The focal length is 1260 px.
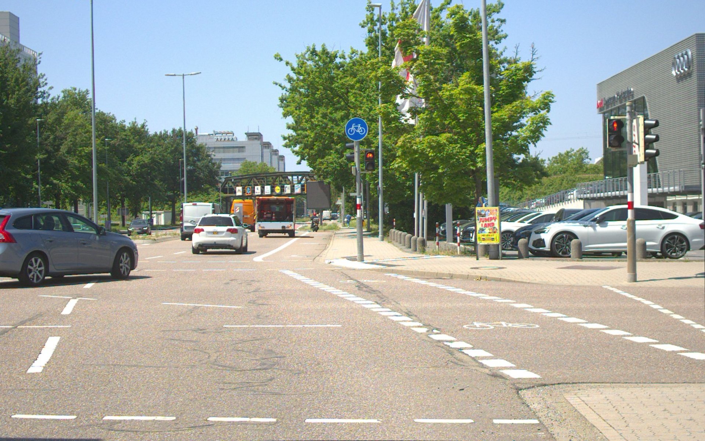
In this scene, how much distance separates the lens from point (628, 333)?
1396cm

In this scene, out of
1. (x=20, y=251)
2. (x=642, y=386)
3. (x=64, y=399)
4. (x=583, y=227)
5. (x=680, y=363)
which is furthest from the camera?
(x=583, y=227)

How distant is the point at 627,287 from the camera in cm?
2227

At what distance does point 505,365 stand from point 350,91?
54.6 meters

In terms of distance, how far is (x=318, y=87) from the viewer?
220ft

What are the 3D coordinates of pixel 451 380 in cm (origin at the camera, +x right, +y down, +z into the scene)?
(85, 137, 1054)

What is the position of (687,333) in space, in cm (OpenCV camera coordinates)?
(378, 130, 1412)

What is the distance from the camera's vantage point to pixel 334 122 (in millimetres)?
63953

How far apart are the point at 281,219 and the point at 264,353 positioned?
198 feet

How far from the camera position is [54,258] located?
23.5 meters

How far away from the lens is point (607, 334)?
13.9 m

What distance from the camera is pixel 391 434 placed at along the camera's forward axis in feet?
26.8

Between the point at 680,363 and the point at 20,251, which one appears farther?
the point at 20,251

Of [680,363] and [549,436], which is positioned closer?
[549,436]

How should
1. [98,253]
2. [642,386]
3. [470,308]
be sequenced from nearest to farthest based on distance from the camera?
[642,386]
[470,308]
[98,253]

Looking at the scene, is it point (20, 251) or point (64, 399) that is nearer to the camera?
point (64, 399)

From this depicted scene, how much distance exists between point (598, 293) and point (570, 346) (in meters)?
7.43

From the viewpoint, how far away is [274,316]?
1642 centimetres

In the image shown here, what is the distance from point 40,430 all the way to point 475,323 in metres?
7.78

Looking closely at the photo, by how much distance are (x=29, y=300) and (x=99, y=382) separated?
9.50 m

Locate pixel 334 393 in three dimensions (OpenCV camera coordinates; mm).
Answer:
(-124, 1372, 9822)

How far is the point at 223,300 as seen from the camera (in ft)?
62.7

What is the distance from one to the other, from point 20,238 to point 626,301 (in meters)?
11.0
